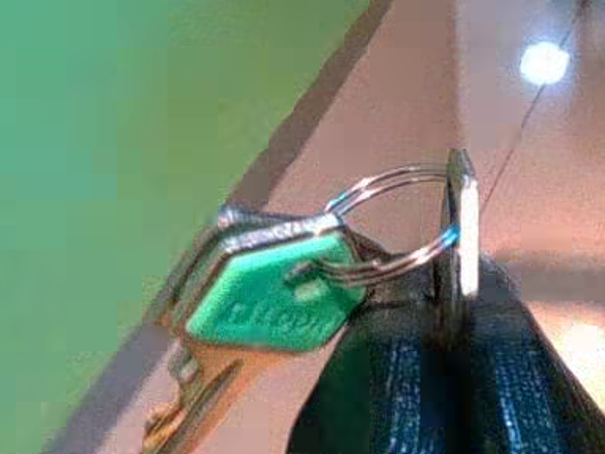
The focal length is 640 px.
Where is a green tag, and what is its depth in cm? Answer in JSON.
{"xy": [251, 304], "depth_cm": 8.1}
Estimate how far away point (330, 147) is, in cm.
52.5
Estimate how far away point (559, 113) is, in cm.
93.5
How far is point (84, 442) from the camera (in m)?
0.361
